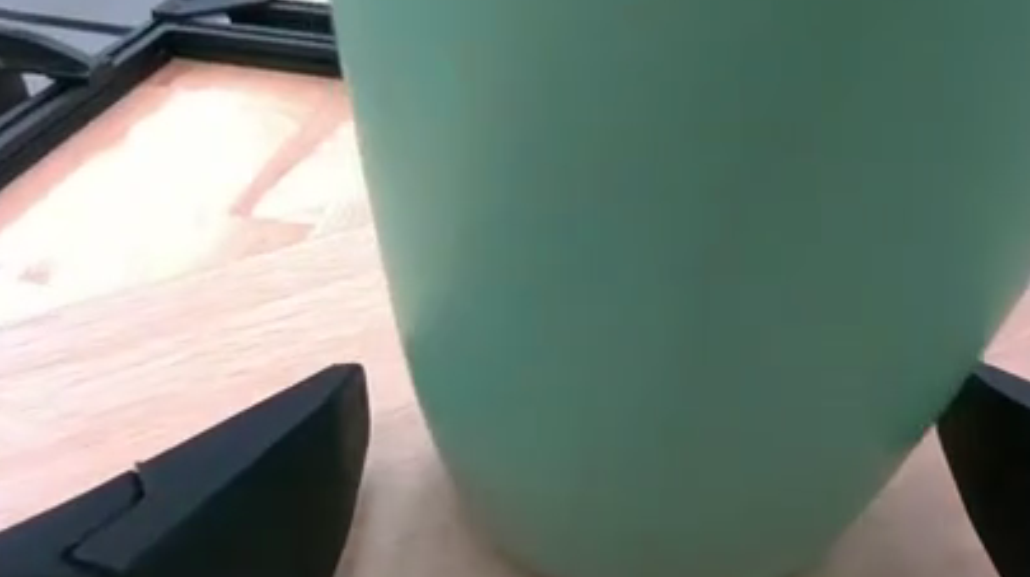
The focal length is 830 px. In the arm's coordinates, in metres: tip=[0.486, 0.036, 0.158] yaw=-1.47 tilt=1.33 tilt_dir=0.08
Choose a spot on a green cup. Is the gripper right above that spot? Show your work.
Green cup: pixel (766, 39)
Going straight down, the gripper lands at: (650, 454)
Gap right in the picture ≈ -0.004 m
Gap up in the picture ≈ -0.034 m (as if seen from straight overhead; perspective puts the point's pixel above the landing spot)
Picture right, in the arm's axes = (cos(yaw), sin(yaw)) = (cos(-1.47), sin(-1.47)) = (0.101, -0.995)
Picture up, in the arm's axes = (-sin(yaw), cos(yaw)) = (0.995, 0.101)
Move = gap right × picture right + gap up × picture up = -0.004 × (0.101, -0.995) + (-0.034) × (0.995, 0.101) = (-0.034, 0.001) m
Goal = tip + move = (0.486, 0.036) + (-0.034, 0.001) = (0.452, 0.037) m
Distance to move = √((-0.034)² + 0.001²) = 0.034 m
Lined up (within 0.02 m)? 0.034 ≥ 0.02, so no
